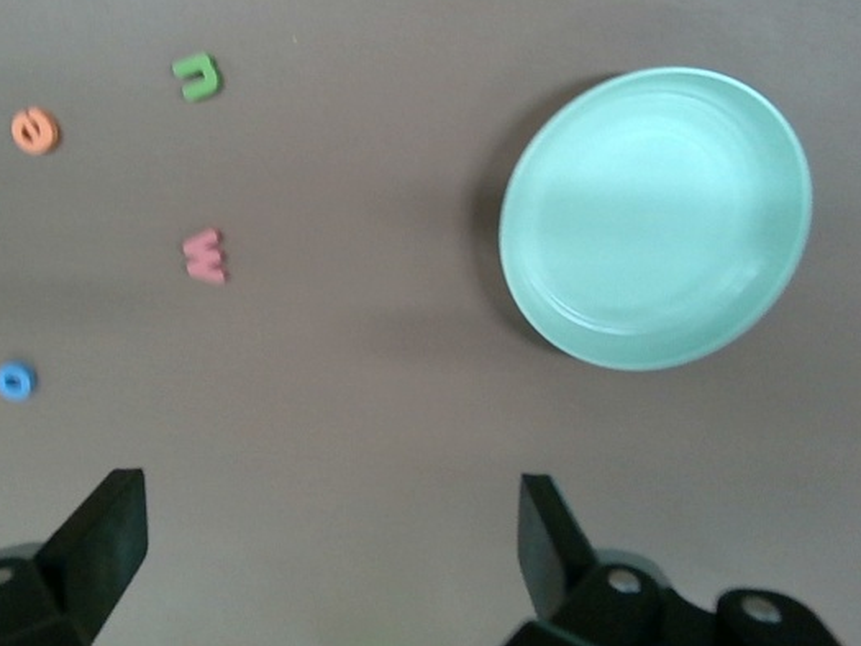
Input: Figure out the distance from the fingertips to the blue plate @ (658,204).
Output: ~33.7 centimeters
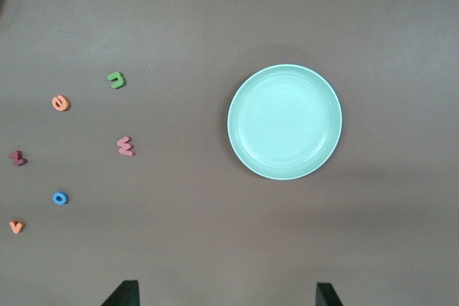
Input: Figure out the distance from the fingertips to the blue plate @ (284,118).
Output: ~41.7 centimeters
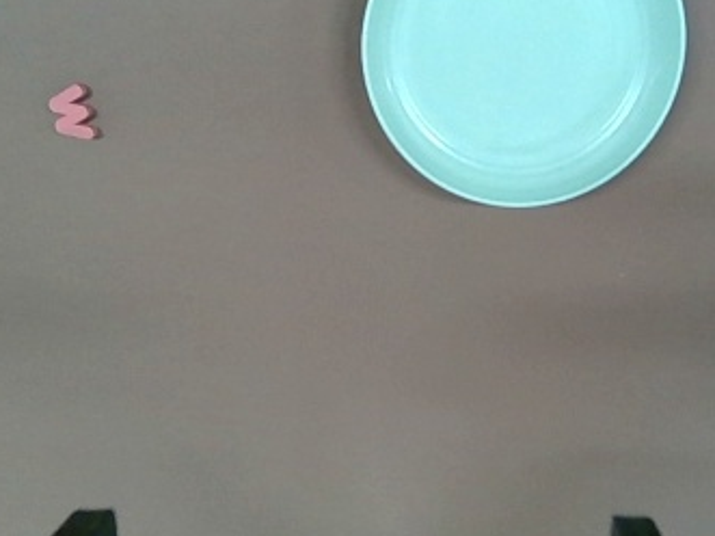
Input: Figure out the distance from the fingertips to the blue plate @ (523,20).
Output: ~41.7 centimeters
